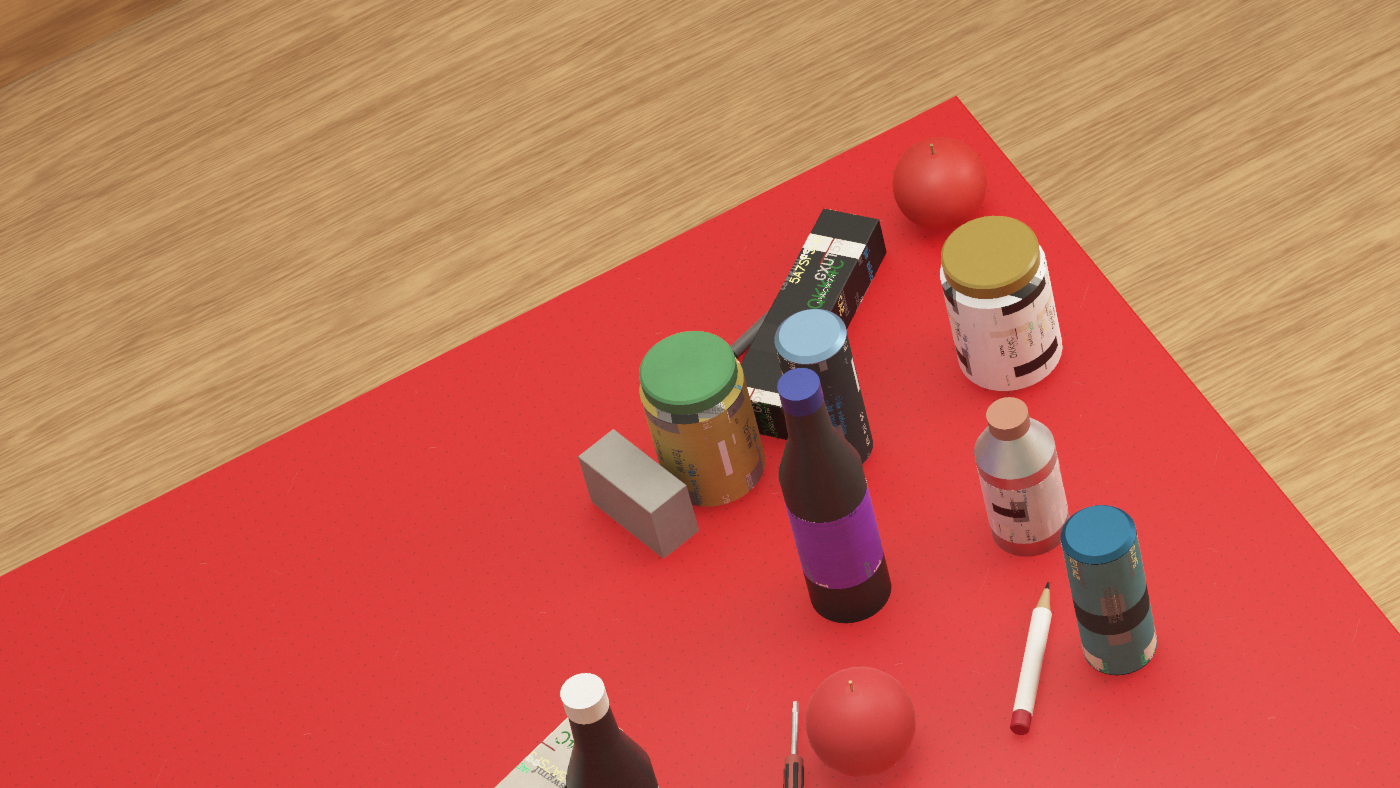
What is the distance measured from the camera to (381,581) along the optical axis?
157.00 inches

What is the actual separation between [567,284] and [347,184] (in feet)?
0.893

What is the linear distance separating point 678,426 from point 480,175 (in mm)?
1233

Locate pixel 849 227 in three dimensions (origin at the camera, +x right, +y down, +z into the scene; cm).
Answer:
(11.4, -12.7, 408.3)

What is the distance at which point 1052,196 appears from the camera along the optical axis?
16.236 ft

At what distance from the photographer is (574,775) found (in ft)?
11.928

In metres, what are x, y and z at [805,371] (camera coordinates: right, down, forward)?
(0.073, -0.016, 3.737)

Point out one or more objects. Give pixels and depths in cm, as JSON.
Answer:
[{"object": "block", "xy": [638, 493], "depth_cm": 392.7}, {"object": "bottle", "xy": [829, 507], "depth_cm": 378.5}]

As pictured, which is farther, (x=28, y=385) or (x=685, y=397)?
(x=28, y=385)

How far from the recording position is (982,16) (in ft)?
16.792

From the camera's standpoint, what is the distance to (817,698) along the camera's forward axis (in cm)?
376.0

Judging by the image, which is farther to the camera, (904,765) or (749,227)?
(749,227)

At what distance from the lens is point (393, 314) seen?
5.001m

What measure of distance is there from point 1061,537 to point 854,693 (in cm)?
18.1

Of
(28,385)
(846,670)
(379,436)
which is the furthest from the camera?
(28,385)

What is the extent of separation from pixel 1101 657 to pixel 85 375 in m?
1.513

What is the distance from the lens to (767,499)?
3.973 meters

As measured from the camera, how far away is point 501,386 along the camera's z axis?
13.434ft
